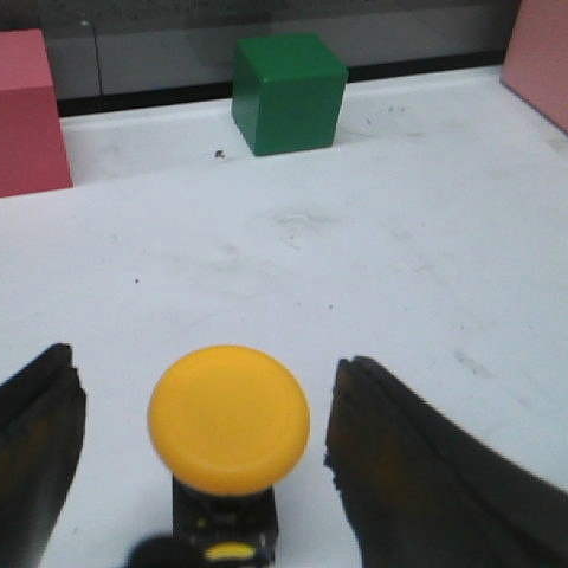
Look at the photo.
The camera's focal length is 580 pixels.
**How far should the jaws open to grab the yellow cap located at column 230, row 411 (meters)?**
Approximately 0.04 m.

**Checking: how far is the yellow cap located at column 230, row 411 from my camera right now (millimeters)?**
Approximately 129 mm.

